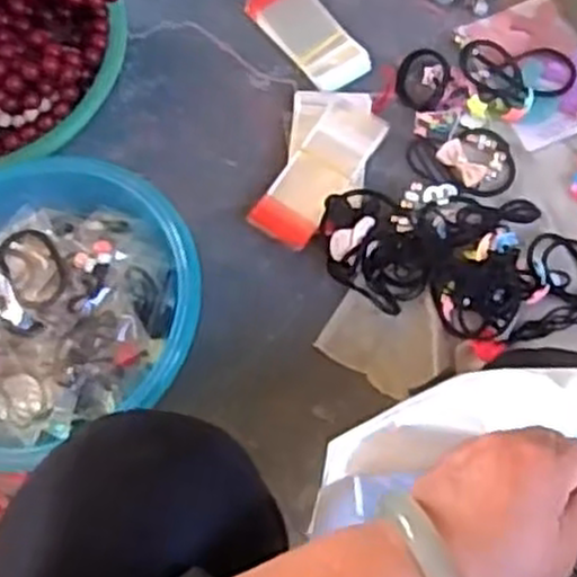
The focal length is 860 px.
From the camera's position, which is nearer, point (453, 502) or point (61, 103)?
point (453, 502)

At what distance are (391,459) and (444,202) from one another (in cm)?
27.1

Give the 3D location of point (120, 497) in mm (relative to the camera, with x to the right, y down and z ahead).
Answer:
(-76, 95, 418)

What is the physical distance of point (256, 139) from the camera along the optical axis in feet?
2.39

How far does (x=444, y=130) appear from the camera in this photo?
0.70 meters

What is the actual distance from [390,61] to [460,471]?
44.6 centimetres

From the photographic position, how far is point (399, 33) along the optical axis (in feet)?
2.43

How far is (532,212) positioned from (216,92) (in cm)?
29.5

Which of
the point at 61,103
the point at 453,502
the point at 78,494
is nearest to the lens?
the point at 453,502

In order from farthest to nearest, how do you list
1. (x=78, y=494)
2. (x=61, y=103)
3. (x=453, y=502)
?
(x=61, y=103)
(x=78, y=494)
(x=453, y=502)

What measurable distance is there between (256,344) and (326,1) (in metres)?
0.33

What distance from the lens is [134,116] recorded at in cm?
75.9

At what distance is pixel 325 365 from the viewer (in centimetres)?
66.7

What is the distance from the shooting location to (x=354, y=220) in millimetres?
668

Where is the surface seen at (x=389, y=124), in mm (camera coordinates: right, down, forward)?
(84, -137, 701)

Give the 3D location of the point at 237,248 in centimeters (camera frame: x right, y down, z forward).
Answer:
(-4.0, -3.3, 70.2)

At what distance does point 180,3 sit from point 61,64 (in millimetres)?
162

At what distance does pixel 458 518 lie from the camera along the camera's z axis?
375 mm

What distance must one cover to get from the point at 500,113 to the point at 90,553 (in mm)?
469

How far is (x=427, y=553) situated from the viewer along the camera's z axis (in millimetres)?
369

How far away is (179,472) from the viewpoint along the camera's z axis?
1.398 ft

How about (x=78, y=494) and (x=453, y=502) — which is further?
(x=78, y=494)
